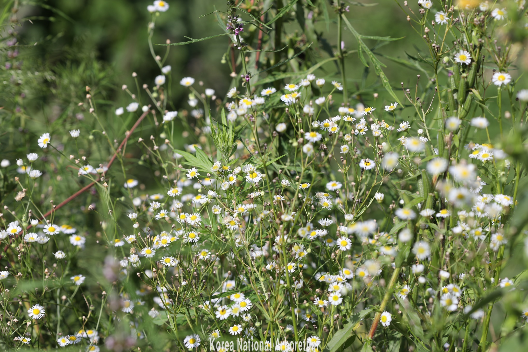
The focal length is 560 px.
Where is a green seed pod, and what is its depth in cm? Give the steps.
Position in the image: (474, 69)
Edge pixels: (469, 87), (479, 49)
Size in pixels = sqrt((479 - 469)^2 + (87 - 49)^2) = 39 px
Actual size: about 3.4 cm
Distance from the camera = focal length * actual size / size in pixels = 560 * 3.4 / 39 = 48.8 cm
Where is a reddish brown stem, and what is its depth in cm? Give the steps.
Position in the image: (259, 45)
Edge pixels: (256, 69), (262, 15)
Size in pixels = sqrt((262 - 256)^2 + (69 - 15)^2) = 54 px
Actual size: about 6.4 cm
Distance from the camera = focal length * actual size / size in pixels = 560 * 6.4 / 54 = 66.4 cm
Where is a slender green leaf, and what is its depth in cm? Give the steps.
Position in the image: (372, 59)
Edge pixels: (343, 14), (400, 104)
Size in pixels = sqrt((400 - 343)^2 + (104 - 14)^2) = 107 px
Actual size: about 10.9 cm
Distance from the camera = focal length * actual size / size in pixels = 560 * 10.9 / 107 = 57.0 cm
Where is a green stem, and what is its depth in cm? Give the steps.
Position in the image: (341, 59)
Edge pixels: (337, 16), (346, 103)
Size in pixels = sqrt((346 - 337)^2 + (103 - 16)^2) = 87 px
Actual size: about 9.8 cm
Distance from the camera = focal length * actual size / size in pixels = 560 * 9.8 / 87 = 63.1 cm
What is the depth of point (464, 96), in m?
0.493
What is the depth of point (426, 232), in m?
0.486
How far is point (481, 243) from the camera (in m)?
0.491
